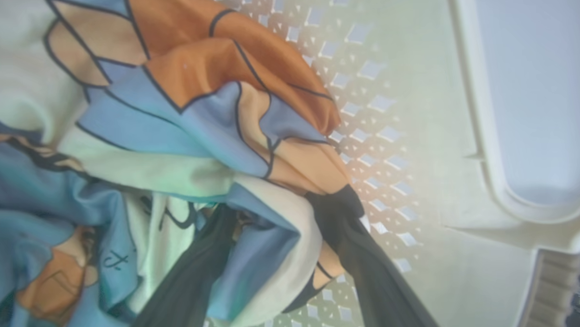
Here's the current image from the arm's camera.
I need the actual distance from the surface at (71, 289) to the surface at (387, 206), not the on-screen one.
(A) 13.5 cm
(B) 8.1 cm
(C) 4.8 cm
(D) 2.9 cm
A
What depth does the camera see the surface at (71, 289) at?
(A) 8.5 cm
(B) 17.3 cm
A
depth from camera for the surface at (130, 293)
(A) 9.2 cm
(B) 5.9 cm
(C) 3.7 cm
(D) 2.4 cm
A
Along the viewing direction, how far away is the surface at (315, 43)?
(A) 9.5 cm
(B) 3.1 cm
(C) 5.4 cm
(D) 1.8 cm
A
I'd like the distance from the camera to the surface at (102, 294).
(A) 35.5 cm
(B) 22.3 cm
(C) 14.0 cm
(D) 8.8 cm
D
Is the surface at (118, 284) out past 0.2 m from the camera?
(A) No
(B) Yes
A
